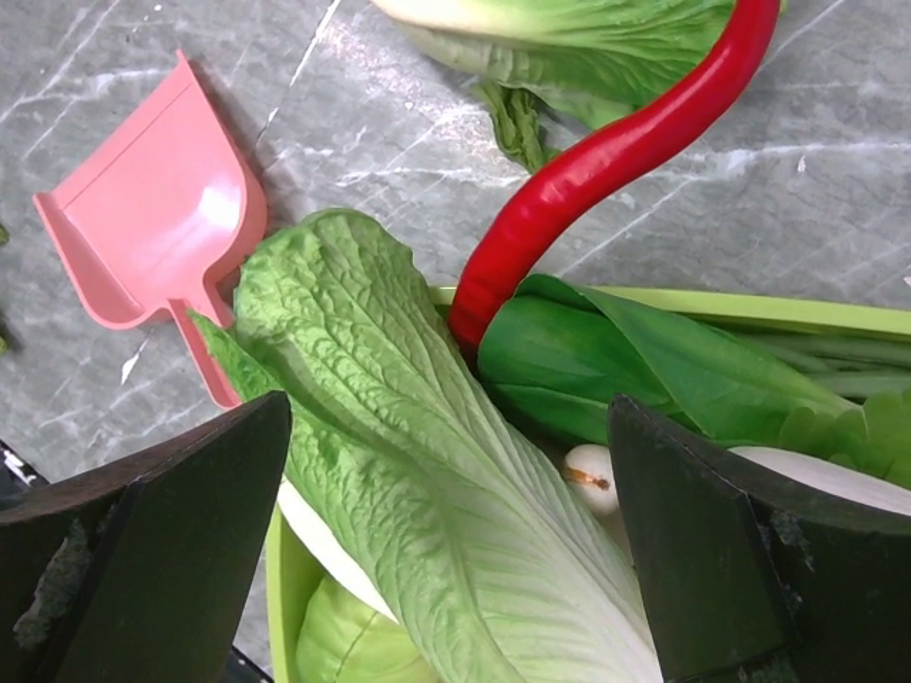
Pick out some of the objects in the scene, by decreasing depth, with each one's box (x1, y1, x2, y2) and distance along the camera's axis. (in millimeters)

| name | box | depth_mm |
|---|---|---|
| pink plastic dustpan | [34, 53, 268, 407] | 354 |
| dark green leafy vegetable | [473, 80, 559, 174] | 294 |
| green plastic bin | [266, 287, 911, 683] | 281 |
| green napa cabbage | [372, 0, 736, 129] | 243 |
| white radish | [278, 481, 397, 623] | 241 |
| dark green leafy vegetable | [478, 275, 857, 445] | 207 |
| green napa cabbage | [195, 209, 662, 683] | 175 |
| red chili pepper | [448, 0, 780, 361] | 162 |

